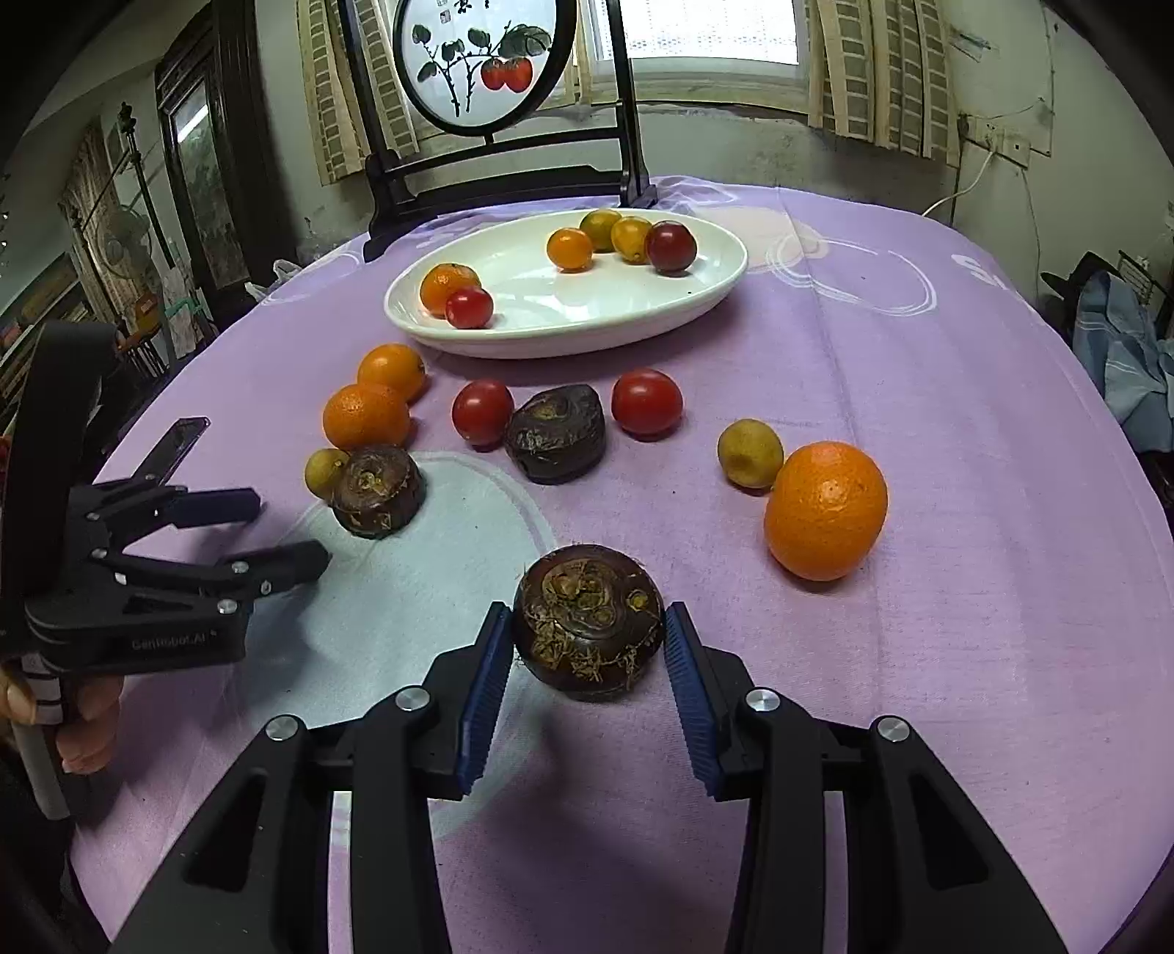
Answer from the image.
Putting the dark wrinkled fruit seen at 556,435 and the small yellow fruit seen at 748,445 in a lunchbox without changing their sideways order in the image, on which side does the small yellow fruit seen at 748,445 end up: left or right?
Answer:
right
Split the photo with one vertical cut so the small yellow fruit seen at 748,445 and the dark wrinkled fruit seen at 556,435 land in different parts: is the small yellow fruit seen at 748,445 in the left or right part?
Answer:
right
